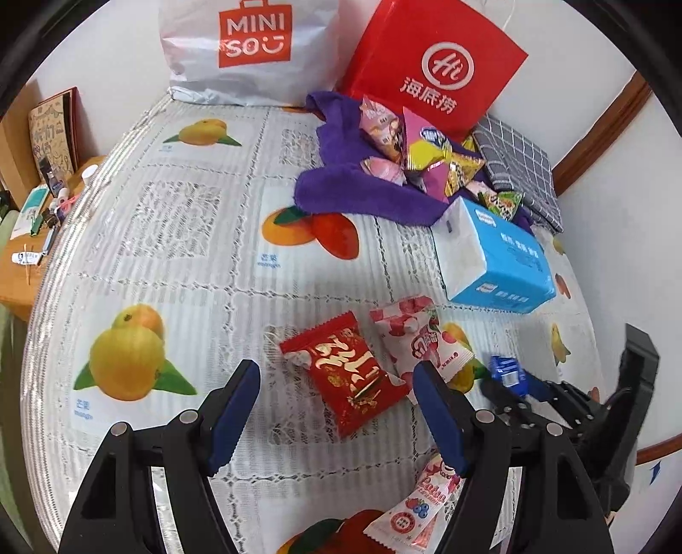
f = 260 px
Question: Who's farther from the camera here, the berry-print wafer packet at (414, 512) or the purple towel at (354, 188)?
Answer: The purple towel, I'd say.

Question: whats closer to the camera pixel (272, 91) or the red packet at (345, 375)
Answer: Going with the red packet at (345, 375).

Question: the depth at the grey checked cloth at (516, 171), in inches?
Answer: 15.4 in, roughly.

Question: Report the point-to-point distance between the purple towel at (354, 188) and pixel (274, 182). Answer in inches.
Answer: It comes to 2.9 in.

Question: Looking at this photo, would you say pixel (527, 344) is nearer to the camera than pixel (256, 277)? Yes or no?
Answer: no

